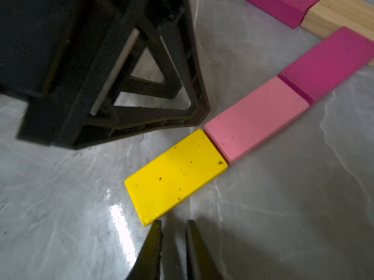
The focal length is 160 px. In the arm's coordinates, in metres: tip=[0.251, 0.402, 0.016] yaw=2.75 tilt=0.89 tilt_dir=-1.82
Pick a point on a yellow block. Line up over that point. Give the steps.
Yellow block: at (176, 174)
Going straight down, the gripper lands at: (176, 228)
Gap right in the picture ~ 0.002 m
Gap up in the picture ~ 0.028 m
Picture right, in the arm's axes = (cos(yaw), sin(yaw)) = (cos(2.75), sin(2.75)) = (-0.924, 0.382)
Picture up, in the arm's axes = (-sin(yaw), cos(yaw)) = (-0.382, -0.924)
Move = gap right * picture right + gap up * picture up = 0.002 * (-0.924, 0.382) + 0.028 * (-0.382, -0.924) = (-0.013, -0.025) m
Target = tip + move = (0.251, 0.402) + (-0.013, -0.025) = (0.238, 0.377) m
Length of the move = sqrt((-0.013)**2 + (-0.025)**2) = 0.028 m
Lined up before the move (within 0.02 m)? 0.028 >= 0.02, so no
